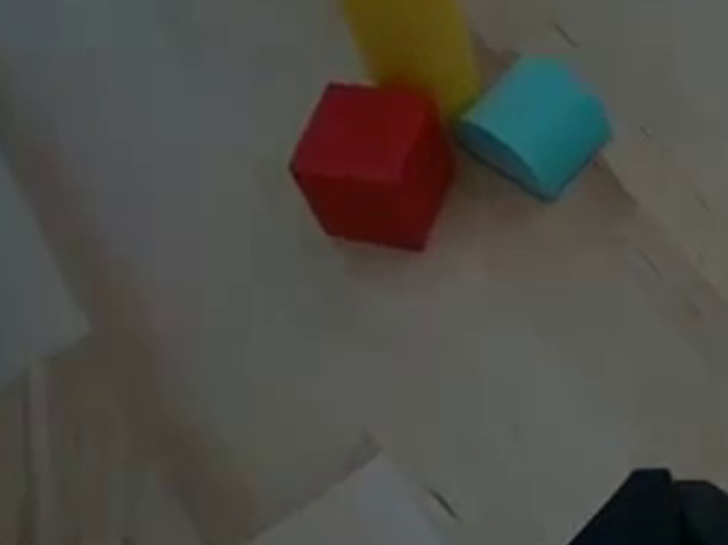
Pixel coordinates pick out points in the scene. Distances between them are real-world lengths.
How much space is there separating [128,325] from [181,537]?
6.5cm

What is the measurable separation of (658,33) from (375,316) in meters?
0.124

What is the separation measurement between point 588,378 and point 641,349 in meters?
0.016

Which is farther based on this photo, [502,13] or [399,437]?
[502,13]

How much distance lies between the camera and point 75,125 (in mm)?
327

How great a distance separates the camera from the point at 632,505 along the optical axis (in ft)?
0.299

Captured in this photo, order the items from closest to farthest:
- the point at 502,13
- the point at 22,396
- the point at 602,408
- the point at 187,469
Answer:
the point at 602,408 < the point at 187,469 < the point at 22,396 < the point at 502,13

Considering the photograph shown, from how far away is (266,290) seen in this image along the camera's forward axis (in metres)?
0.275

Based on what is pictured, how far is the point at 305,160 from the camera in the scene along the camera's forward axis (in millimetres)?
255

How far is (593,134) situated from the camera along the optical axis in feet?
0.866

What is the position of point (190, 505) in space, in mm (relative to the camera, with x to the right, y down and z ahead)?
(-41, 58, 248)

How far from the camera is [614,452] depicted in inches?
8.76

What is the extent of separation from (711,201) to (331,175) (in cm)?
10.1

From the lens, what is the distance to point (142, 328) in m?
0.280

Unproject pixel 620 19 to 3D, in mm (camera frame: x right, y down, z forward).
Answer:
(79, -79, 294)

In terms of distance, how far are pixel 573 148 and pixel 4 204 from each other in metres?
0.170

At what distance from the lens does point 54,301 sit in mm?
292

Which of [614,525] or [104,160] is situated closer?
[614,525]

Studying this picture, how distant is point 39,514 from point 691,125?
0.658 feet

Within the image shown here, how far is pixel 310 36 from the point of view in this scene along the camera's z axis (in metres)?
0.323

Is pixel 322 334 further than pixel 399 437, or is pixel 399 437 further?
pixel 322 334

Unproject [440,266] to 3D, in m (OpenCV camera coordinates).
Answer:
(0.022, -0.001, 0.264)

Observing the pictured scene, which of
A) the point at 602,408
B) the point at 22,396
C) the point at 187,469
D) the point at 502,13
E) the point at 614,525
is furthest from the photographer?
the point at 502,13
